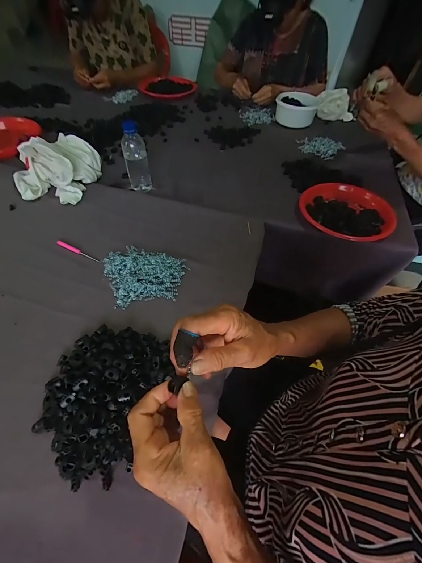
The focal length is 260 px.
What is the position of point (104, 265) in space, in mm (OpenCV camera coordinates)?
(-223, -34, 543)

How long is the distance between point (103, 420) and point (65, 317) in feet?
0.684

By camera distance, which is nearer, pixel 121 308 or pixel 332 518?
pixel 332 518

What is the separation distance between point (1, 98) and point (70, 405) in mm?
1519

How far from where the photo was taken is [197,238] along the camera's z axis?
1.980 ft

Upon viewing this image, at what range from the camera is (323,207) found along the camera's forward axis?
2.253ft

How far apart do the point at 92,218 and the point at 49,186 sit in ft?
0.606

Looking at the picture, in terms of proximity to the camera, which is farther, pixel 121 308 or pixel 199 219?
pixel 199 219

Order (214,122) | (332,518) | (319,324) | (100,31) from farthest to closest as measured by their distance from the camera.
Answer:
(100,31)
(214,122)
(319,324)
(332,518)

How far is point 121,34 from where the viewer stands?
1.379 m

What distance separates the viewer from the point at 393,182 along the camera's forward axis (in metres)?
0.782

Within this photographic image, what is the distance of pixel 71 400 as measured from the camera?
14.36 inches

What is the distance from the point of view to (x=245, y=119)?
3.639 ft

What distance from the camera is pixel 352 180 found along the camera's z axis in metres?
0.800

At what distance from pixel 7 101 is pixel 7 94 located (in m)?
0.061

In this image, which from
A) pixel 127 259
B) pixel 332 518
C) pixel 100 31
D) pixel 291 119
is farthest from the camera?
pixel 100 31

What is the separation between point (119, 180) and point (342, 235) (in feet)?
2.114

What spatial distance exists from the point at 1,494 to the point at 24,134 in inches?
41.58

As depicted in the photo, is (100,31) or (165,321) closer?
(165,321)

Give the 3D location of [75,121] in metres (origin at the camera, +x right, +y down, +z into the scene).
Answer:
(-0.551, -0.649, 1.051)

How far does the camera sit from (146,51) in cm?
147.3

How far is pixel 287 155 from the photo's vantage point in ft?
2.824

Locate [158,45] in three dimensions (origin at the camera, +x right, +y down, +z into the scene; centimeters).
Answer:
(-32.3, -144.3, 158.9)
